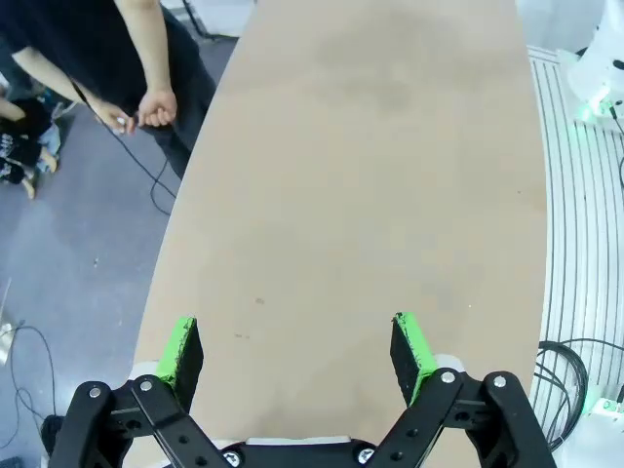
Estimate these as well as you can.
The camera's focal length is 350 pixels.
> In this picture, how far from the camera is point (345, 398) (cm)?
The camera sees point (345, 398) at a depth of 32.5 centimetres.
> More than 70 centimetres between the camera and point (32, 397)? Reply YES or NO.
YES
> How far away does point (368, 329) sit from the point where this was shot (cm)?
From the lens, point (368, 329) is about 34.3 centimetres away.
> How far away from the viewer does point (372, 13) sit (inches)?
The range from the camera to point (372, 13) is 19.3 inches.
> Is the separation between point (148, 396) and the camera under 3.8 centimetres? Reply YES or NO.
NO
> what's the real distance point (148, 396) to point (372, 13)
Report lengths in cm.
distance from point (148, 396) to point (372, 13) is roughly 61.3 centimetres
